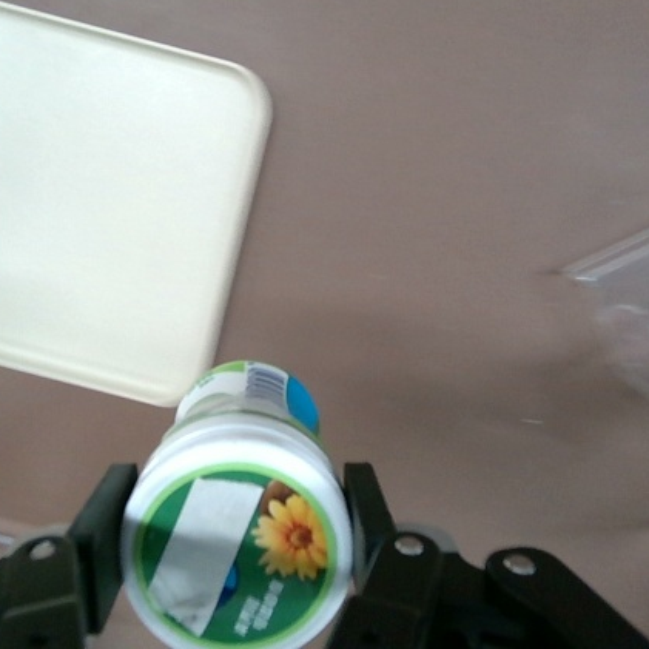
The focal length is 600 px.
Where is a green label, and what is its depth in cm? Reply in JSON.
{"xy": [281, 572], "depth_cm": 13.3}
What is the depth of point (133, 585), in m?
0.13
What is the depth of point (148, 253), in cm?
46.0
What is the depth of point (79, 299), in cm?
46.9
